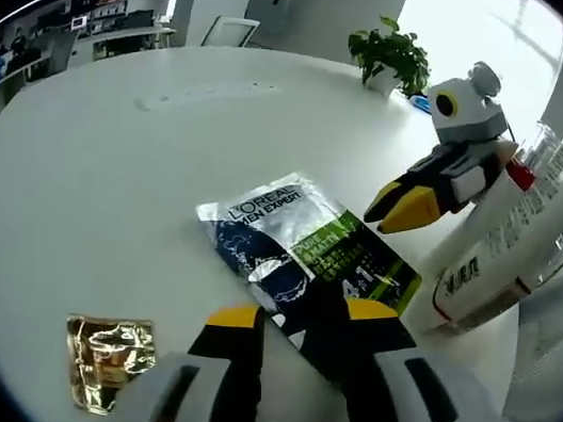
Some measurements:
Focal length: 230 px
1. From the camera, how far is the spot at pixel (392, 371) in inches?
1.9 inches
2. Could you work out the distance between the spot at pixel (295, 269) and the spot at pixel (475, 319) in inches?
5.7 inches
3. Which has more distance from the camera: the spot at pixel (169, 65) or the spot at pixel (171, 184)?
the spot at pixel (169, 65)
4. The spot at pixel (295, 269) is how far from the camera in inches?
5.9 inches
5. The spot at pixel (407, 159) or the spot at pixel (468, 239): which one is farther away from the camera?
the spot at pixel (407, 159)
6. Estimate the camera's range to the spot at pixel (475, 319). Use inches.
4.2 inches
7. Give an estimate of the distance between the spot at pixel (169, 65) and the spot at pixel (171, 184). Use inches.
18.3 inches
8. Estimate, in the real 3D scene, the distance from the spot at pixel (468, 239) to the spot at pixel (407, 159). Use inches.
10.2 inches
